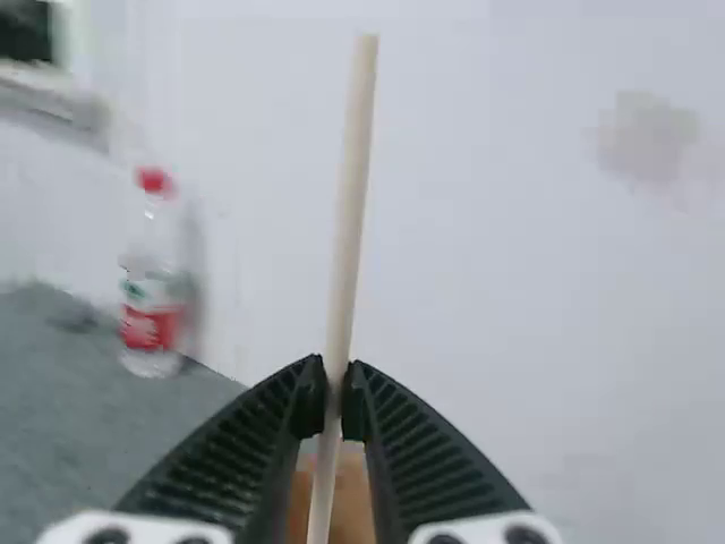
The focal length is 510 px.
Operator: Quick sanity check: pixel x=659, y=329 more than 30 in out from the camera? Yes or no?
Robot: no
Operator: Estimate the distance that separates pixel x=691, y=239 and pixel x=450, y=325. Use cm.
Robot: roughly 21.9 cm
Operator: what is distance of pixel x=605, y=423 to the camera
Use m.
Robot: roughly 0.479 m
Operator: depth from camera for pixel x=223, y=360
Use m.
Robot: roughly 0.668 m
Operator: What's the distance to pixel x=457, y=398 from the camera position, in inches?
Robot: roughly 21.0 in
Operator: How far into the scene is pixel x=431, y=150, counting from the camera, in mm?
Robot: roughly 484 mm
